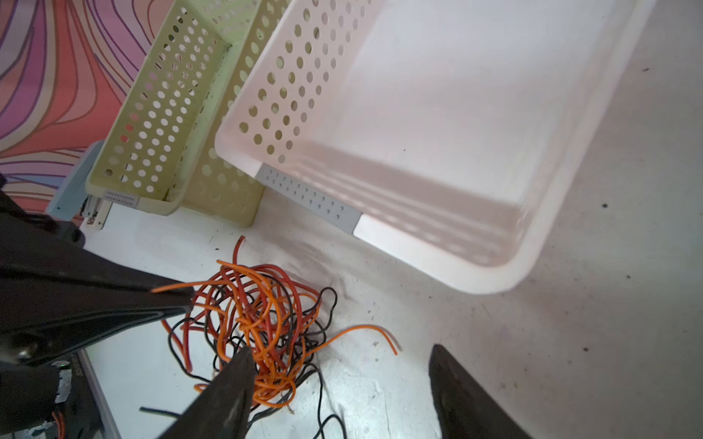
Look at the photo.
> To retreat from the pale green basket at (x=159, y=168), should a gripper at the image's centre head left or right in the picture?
right
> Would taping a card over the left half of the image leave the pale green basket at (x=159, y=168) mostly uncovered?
no
